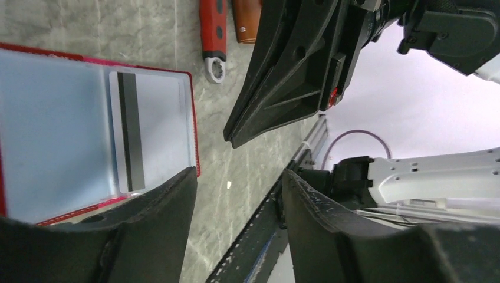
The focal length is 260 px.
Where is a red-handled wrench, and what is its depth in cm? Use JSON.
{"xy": [214, 23], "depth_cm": 27.2}
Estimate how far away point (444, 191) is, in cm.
35.5
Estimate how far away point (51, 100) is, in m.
0.149
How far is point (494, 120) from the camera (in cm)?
53.9
